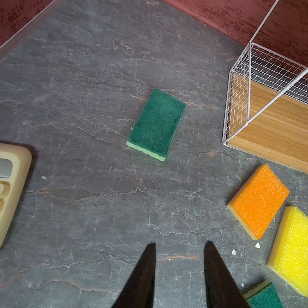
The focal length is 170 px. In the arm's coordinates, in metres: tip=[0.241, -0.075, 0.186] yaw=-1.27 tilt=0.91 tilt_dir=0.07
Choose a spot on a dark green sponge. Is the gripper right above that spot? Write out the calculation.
Dark green sponge: at (156, 124)
Spot straight below the gripper: (144, 241)
Offset right in the image ≈ 0.005 m
Offset up in the image ≈ 0.172 m
Image right, in the arm's axes = (cos(yaw), sin(yaw)) = (cos(-1.27), sin(-1.27)) = (0.296, -0.955)
Image up, in the arm's axes = (-sin(yaw), cos(yaw)) = (0.955, 0.296)
Move = offset right × image right + offset up × image up = 0.005 × (0.296, -0.955) + 0.172 × (0.955, 0.296) = (0.166, 0.046) m
New position = tip + move = (0.241, -0.075) + (0.166, 0.046) = (0.407, -0.029) m
Distance to move = √(0.166² + 0.046²) = 0.172 m
Lined up (within 0.02 m)? 0.172 ≥ 0.02, so no
